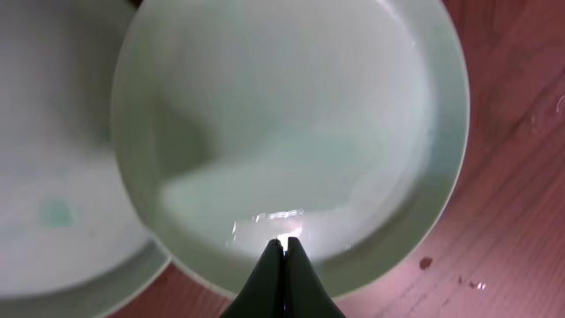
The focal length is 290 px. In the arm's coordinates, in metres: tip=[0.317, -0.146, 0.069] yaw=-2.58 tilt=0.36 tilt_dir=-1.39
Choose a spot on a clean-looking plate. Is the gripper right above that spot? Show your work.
Clean-looking plate: at (291, 105)
Where the gripper would land: (262, 205)
Offset right in the image: about 0.016 m
Offset up in the image: about 0.059 m
Image right, in the arm's axes = (cos(yaw), sin(yaw)) = (cos(-2.58), sin(-2.58)) = (-0.846, -0.533)
Image up, in the arm's axes = (-sin(yaw), cos(yaw)) = (0.533, -0.846)
Move = offset right * image right + offset up * image up = 0.016 * (-0.846, -0.533) + 0.059 * (0.533, -0.846) = (0.018, -0.058) m
New position = tip + move = (0.317, -0.146) + (0.018, -0.058) = (0.335, -0.204) m
Length of the move = sqrt(0.018^2 + (-0.058)^2) = 0.061 m
Lined up (within 0.02 m)? 0.061 >= 0.02, so no
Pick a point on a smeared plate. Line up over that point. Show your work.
Smeared plate: at (53, 177)
Where the gripper would land: (262, 205)
Offset right in the image: about -0.111 m
Offset up in the image: about 0.018 m
Image right, in the arm's axes = (cos(yaw), sin(yaw)) = (cos(-2.58), sin(-2.58)) = (-0.846, -0.533)
Image up, in the arm's axes = (-sin(yaw), cos(yaw)) = (0.533, -0.846)
Move = offset right * image right + offset up * image up = -0.111 * (-0.846, -0.533) + 0.018 * (0.533, -0.846) = (0.104, 0.044) m
New position = tip + move = (0.317, -0.146) + (0.104, 0.044) = (0.421, -0.102) m
Length of the move = sqrt(0.104^2 + 0.044^2) = 0.113 m
Lined up before moving (within 0.02 m)? 0.113 >= 0.02, so no
